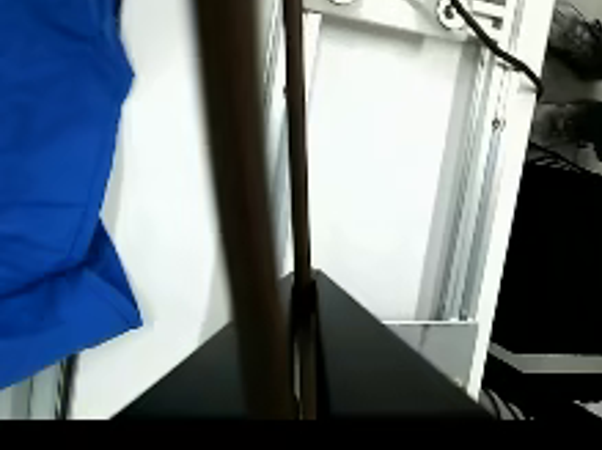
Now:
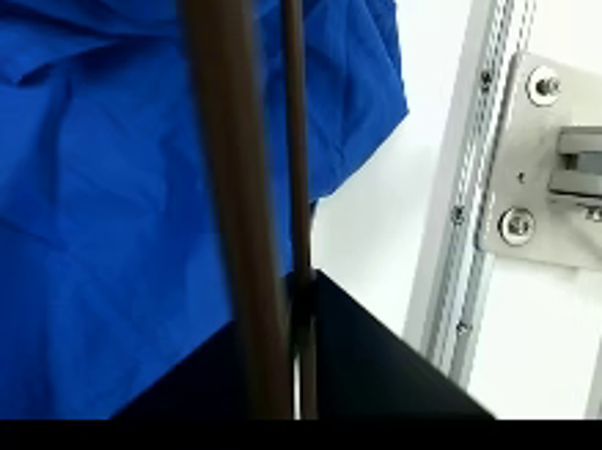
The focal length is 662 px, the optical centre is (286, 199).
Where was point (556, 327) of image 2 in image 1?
[402, 97]
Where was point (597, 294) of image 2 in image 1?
[444, 66]
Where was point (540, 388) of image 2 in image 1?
[389, 158]
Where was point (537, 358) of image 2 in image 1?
[384, 127]
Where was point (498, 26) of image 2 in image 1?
out of view
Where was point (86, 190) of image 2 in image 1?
out of view
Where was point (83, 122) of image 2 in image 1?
out of view
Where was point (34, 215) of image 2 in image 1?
out of view
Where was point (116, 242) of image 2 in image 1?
out of view
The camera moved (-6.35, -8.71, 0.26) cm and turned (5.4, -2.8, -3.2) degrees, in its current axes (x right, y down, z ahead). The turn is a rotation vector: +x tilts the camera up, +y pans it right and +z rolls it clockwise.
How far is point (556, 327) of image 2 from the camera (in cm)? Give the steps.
Same point in image 1: (402, 97)
Lens distortion: small
Without the rotation = (402, 97) rotated by (-5.4, 2.8, 3.2) degrees = (438, 167)
Disparity in y = 167 - 327 = -160 px
Pixels from centre = 167 - 199 = -32 px
Depth = (focal length × move down - pixels from centre × move ahead) / disparity = (662 × (-8.71) - (-32) × 0.26) / (-160) = (-5766.02 - (-8.32)) / (-160) = -5757.7 / (-160) = 36.0 cm
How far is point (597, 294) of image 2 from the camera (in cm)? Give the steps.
Same point in image 1: (444, 66)
Lens distortion: small
Without the rotation = (444, 66) rotated by (-5.4, 2.8, 3.2) degrees = (482, 138)
Disparity in y = 138 - 294 = -156 px
Pixels from centre = 138 - 199 = -61 px
Depth = (focal length × move down - pixels from centre × move ahead) / disparity = (662 × (-8.71) - (-61) × 0.26) / (-156) = (-5766.02 - (-15.86)) / (-156) = -5750.16 / (-156) = 36.9 cm
